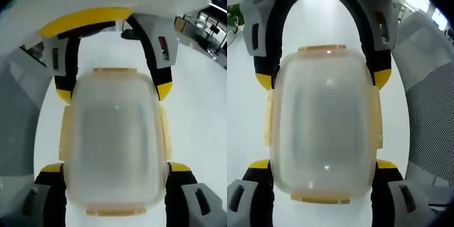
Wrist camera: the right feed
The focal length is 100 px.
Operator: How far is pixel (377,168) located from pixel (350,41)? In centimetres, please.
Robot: roughly 25.6 cm
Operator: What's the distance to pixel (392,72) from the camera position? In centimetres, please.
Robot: Maybe 19.2 cm.
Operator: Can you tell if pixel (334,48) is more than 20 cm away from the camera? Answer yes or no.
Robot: No.
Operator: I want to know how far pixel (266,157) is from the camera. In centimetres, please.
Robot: Close to 13.8 cm.
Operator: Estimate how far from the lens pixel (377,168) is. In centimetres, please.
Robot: Close to 8.3 cm.
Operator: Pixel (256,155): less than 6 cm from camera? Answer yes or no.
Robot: No.
